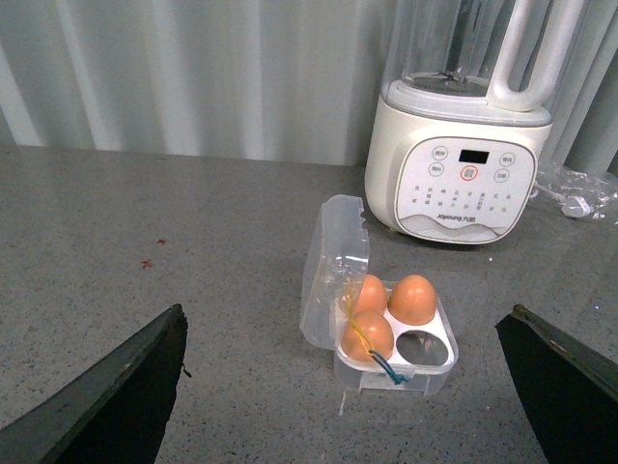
1. If the hand keeps moving straight where it points, how far until the fingertips are level with the orange-brown egg @ (412,304)?
Options: 177 mm | 81 mm
177 mm
2. In the left-right direction, how far is the orange-brown egg @ (412,304) from the fingers?
Options: 79 mm right | 79 mm left
79 mm right
